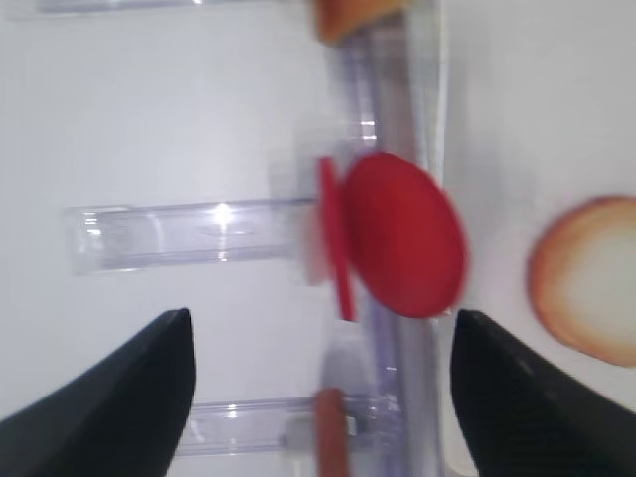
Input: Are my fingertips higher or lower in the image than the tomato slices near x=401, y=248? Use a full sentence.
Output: In the image, the fingertips appear lower than the tomato slices near x=401, y=248.
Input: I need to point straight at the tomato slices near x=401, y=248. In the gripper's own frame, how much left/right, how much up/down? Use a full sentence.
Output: The in-plane displacement from the gripper axis to the tomato slices near x=401, y=248 amounts to 1.4in to the right and 0.8in down.
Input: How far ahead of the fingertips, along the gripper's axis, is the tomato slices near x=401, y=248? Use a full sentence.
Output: The tomato slices near x=401, y=248 lie ahead of the gripper tips, along the gripper axis, by 3.5in.
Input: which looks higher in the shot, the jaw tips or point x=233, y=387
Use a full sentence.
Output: The jaw tips are higher in the shot.
